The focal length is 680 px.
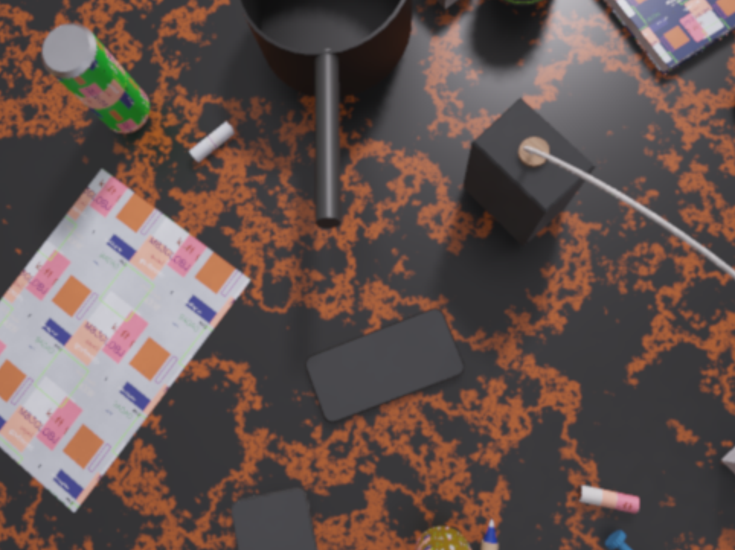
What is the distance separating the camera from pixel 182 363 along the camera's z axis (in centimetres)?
68.4

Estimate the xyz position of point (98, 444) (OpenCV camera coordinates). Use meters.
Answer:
(-0.278, 0.174, 0.673)

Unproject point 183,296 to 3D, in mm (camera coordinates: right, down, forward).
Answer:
(-193, 23, 697)

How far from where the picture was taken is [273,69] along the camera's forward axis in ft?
2.363

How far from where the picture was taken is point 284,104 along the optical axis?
28.75 inches

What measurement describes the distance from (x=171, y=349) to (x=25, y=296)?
0.176 m

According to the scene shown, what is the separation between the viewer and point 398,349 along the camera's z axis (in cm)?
66.3

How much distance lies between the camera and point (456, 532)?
2.029 ft

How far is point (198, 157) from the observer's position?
71.4 cm

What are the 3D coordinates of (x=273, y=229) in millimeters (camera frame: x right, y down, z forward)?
(-99, -47, 704)

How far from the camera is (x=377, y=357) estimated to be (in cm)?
66.3

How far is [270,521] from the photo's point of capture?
25.16 inches

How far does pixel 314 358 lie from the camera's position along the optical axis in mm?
667
